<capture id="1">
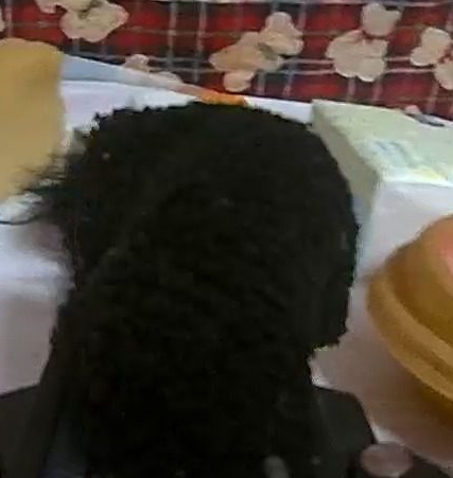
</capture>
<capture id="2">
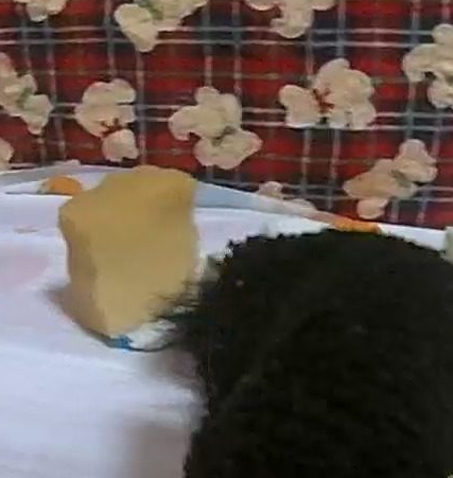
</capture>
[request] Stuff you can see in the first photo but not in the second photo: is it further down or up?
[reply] down
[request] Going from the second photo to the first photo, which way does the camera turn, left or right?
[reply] right
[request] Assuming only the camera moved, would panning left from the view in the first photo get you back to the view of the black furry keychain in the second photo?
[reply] yes
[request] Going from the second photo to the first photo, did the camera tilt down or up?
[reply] down
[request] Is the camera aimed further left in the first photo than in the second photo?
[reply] no
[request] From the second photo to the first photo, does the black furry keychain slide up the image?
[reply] yes
